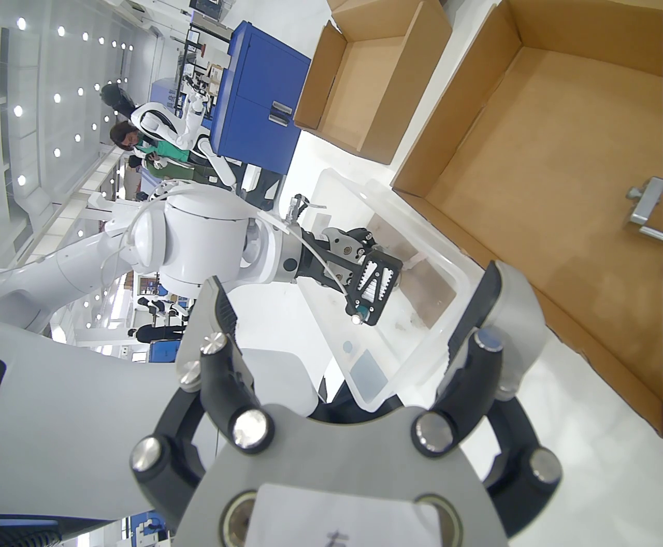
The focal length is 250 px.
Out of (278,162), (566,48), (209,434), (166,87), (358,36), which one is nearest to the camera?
(566,48)

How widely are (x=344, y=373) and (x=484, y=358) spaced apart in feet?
0.897

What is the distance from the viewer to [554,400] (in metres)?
0.220

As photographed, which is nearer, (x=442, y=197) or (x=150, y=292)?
(x=442, y=197)

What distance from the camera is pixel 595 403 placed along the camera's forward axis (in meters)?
0.196

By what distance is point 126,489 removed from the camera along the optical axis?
0.269 m

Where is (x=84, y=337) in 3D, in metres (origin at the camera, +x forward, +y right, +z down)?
(3.868, -4.458, 1.300)

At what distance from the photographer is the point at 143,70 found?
17.224ft

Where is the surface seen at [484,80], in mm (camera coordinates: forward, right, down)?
(268, 158, -203)

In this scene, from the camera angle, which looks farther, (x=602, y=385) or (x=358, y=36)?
(x=358, y=36)

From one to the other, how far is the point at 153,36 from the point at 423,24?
27.343 feet

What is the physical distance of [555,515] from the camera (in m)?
0.203

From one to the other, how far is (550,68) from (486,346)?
12.86 inches

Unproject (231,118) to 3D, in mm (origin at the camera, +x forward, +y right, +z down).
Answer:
(1188, -549, -716)

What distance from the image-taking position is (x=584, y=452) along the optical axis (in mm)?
197

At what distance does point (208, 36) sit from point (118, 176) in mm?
3120

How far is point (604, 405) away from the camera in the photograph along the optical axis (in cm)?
19.2

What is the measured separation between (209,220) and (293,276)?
104mm

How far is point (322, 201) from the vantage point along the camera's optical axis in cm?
43.2

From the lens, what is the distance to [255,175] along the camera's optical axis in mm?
2006

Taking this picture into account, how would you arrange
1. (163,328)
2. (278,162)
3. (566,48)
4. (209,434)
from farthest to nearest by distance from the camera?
(163,328) → (278,162) → (209,434) → (566,48)

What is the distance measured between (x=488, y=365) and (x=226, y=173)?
2.479m

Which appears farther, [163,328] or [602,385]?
[163,328]
